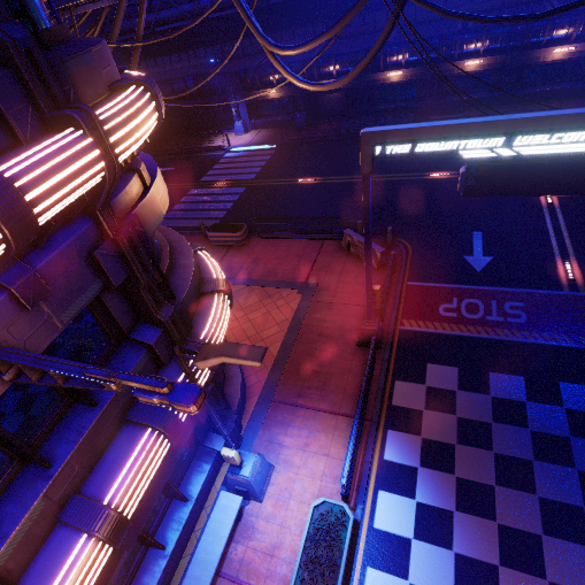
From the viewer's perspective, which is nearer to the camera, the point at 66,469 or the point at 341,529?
the point at 66,469

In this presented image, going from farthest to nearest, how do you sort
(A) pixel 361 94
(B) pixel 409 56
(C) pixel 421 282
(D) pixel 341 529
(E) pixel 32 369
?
(A) pixel 361 94 → (B) pixel 409 56 → (C) pixel 421 282 → (D) pixel 341 529 → (E) pixel 32 369

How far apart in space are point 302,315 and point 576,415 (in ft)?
29.7

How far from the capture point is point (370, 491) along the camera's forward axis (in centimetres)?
974

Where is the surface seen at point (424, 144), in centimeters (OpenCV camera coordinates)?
(291, -328, 867)

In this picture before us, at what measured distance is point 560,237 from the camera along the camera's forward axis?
647 inches

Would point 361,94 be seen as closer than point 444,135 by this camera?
No

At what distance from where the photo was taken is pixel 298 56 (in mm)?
25998

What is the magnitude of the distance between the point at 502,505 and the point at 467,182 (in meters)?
7.86

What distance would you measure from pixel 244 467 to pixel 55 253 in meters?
7.07

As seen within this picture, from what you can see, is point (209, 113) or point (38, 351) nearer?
point (38, 351)

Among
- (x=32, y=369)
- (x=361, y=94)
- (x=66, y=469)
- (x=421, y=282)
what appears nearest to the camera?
(x=32, y=369)

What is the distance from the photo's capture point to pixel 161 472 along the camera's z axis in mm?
7932

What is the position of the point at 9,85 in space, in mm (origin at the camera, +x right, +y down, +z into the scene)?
(-3505, -2541, 4502)

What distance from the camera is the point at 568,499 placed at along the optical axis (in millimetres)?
9013

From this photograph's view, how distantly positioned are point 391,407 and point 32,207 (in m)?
10.6

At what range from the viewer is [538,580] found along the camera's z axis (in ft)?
25.9

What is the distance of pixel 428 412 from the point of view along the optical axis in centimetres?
1125

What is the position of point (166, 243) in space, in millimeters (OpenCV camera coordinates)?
(-3405, -1291, 9713)

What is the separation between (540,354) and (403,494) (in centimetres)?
655

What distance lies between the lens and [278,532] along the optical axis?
29.8 ft

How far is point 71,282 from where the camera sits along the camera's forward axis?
557cm

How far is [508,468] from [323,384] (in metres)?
5.51
